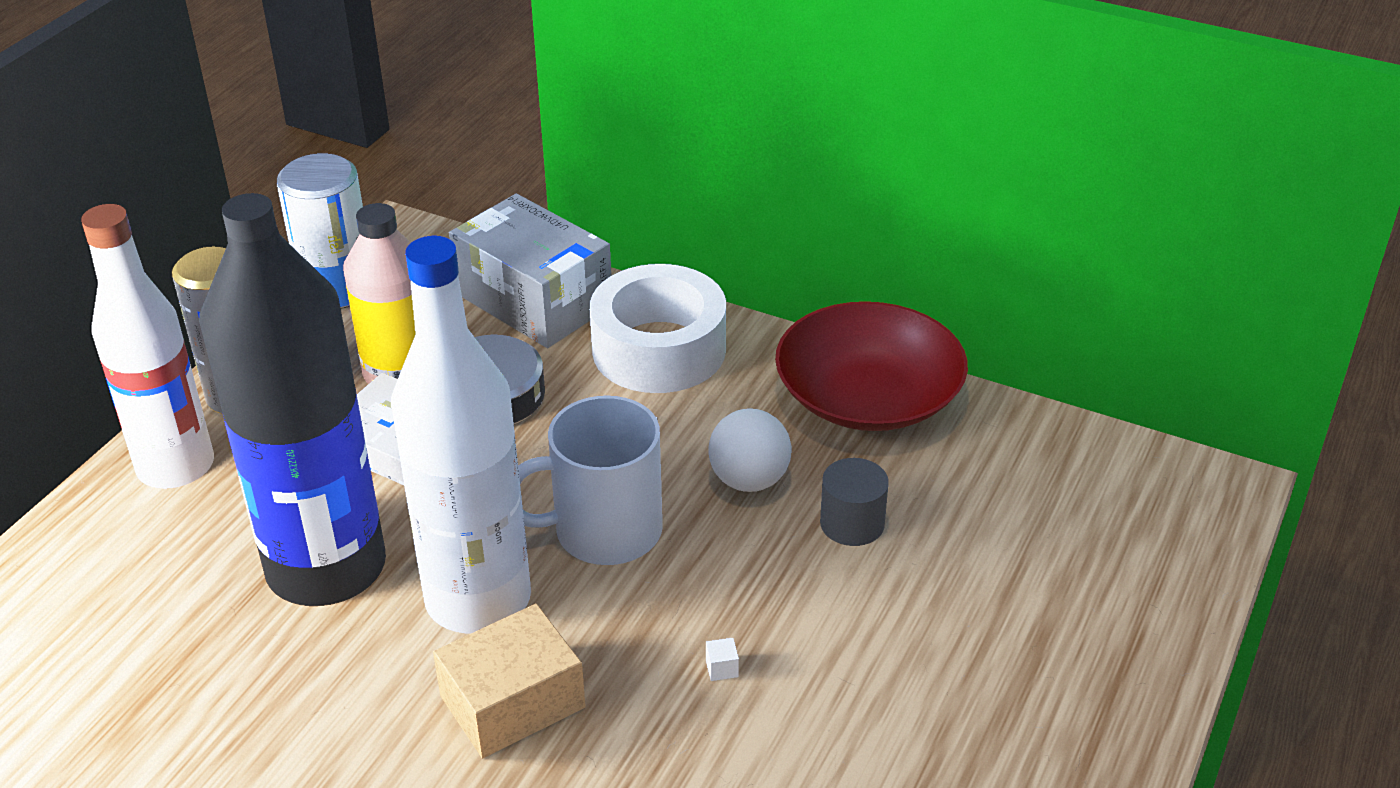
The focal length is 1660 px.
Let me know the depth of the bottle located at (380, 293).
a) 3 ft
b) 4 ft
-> b) 4 ft
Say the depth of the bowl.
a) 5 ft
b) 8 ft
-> a) 5 ft
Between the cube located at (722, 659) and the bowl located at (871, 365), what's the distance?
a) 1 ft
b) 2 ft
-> a) 1 ft
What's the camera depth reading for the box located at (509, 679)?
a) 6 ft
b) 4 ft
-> b) 4 ft
